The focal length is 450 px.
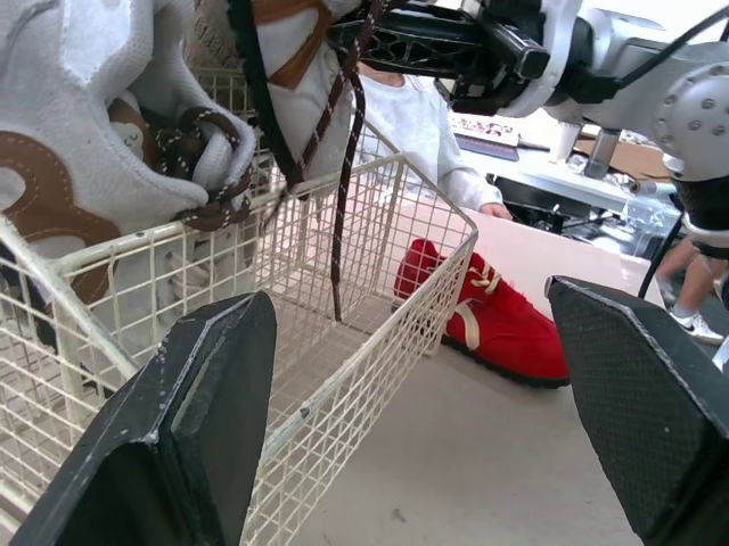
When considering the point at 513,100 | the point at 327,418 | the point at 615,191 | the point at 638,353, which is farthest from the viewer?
the point at 615,191

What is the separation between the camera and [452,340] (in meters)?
0.378

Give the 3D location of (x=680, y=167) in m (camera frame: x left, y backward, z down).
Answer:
(-0.181, -0.261, -0.061)

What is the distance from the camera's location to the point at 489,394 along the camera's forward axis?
0.331 meters

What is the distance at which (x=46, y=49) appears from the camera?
11.1 centimetres

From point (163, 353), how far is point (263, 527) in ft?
0.535

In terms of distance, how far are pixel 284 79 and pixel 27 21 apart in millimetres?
88

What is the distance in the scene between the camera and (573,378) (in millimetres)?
94

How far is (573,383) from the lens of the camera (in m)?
0.094

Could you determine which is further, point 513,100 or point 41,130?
point 513,100

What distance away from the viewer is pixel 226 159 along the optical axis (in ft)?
0.504

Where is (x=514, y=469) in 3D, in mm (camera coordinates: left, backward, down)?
(-86, -266, 118)

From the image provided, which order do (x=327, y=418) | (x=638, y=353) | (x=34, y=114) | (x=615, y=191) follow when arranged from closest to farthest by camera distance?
(x=638, y=353) < (x=34, y=114) < (x=327, y=418) < (x=615, y=191)

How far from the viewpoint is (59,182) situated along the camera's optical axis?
120 millimetres

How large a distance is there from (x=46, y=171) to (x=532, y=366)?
32.2cm

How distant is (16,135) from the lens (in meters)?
0.112

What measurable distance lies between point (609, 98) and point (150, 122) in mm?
233

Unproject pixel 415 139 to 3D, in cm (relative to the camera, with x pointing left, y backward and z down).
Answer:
(-11.1, -109.3, -32.3)

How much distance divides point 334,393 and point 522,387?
227mm

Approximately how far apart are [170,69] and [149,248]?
5.9cm

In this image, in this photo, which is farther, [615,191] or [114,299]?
[615,191]

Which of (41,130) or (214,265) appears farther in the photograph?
(214,265)

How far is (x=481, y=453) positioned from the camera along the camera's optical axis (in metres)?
0.275
